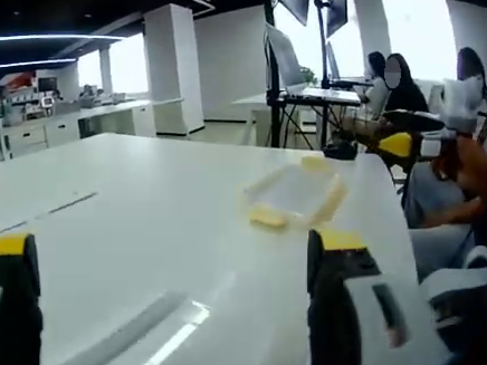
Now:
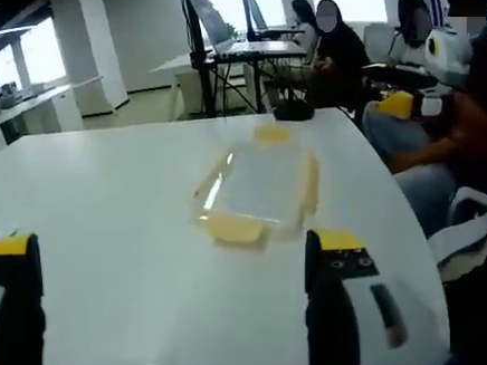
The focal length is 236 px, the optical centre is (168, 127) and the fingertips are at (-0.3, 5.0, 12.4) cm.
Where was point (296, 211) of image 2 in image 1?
[314, 214]
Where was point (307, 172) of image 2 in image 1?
[333, 193]
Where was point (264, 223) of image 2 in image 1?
[290, 215]
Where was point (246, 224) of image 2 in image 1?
[277, 213]
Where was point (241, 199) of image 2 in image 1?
[279, 199]
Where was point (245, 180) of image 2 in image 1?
[285, 189]
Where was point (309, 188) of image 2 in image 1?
[331, 203]
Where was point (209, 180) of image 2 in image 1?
[258, 185]
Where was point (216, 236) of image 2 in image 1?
[253, 217]
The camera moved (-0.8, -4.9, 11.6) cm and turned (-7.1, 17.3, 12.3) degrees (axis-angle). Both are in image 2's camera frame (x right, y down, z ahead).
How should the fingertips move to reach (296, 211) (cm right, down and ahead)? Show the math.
In image 1: (314, 214)
Lens distortion: too large to triangulate
Depth ≈ 24.1 cm
Right of the camera ≈ 15.4 cm
Down from the camera ≈ 10.1 cm
Offset = (right, down, depth) - fingertips = (15.4, 10.1, 24.1) - (-0.3, 5.0, 12.4) = (15.7, 5.1, 11.7) cm
Would the fingertips close on that exact spot? no
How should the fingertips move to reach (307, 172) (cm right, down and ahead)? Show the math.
In image 1: (333, 193)
Lens distortion: too large to triangulate
Depth ≈ 28.0 cm
Right of the camera ≈ 19.2 cm
Down from the camera ≈ 6.2 cm
Offset = (right, down, depth) - fingertips = (19.2, 6.2, 28.0) - (-0.3, 5.0, 12.4) = (19.5, 1.2, 15.6) cm
Would the fingertips close on that exact spot? no
